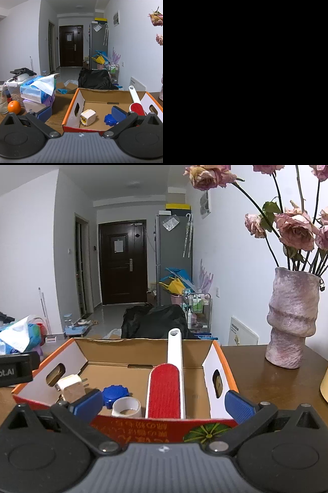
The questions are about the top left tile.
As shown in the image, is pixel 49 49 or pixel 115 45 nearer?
pixel 115 45

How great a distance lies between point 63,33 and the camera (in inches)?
160.91

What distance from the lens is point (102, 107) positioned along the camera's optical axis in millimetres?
390

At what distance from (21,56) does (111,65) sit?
245.5cm

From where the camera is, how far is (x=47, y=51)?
3057 millimetres

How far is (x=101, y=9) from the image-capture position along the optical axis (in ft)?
8.842

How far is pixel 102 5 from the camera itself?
7.799ft

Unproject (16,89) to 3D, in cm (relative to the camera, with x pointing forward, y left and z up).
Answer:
(33.7, 28.2, -3.4)

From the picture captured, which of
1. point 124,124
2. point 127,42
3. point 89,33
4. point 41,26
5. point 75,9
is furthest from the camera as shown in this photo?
point 75,9

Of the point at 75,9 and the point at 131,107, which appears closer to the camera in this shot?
the point at 131,107

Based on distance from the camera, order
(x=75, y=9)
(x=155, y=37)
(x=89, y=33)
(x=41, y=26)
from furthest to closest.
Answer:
(x=75, y=9) > (x=89, y=33) > (x=41, y=26) > (x=155, y=37)

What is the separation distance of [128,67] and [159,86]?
80.8 centimetres

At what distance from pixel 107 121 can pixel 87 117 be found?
7.3cm

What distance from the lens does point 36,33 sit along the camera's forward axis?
2.121m

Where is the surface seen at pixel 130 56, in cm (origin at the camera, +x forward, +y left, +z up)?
(136.6, -80.9, 42.5)

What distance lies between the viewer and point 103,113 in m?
0.348

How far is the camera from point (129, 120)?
76 mm

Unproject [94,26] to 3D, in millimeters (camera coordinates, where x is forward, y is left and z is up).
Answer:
(2489, -387, 1673)

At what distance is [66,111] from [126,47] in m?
1.597

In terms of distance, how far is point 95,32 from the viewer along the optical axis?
101.08 inches

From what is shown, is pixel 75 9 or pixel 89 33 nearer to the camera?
pixel 89 33

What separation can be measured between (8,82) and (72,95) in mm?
328

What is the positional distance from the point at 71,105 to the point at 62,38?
453.8 cm
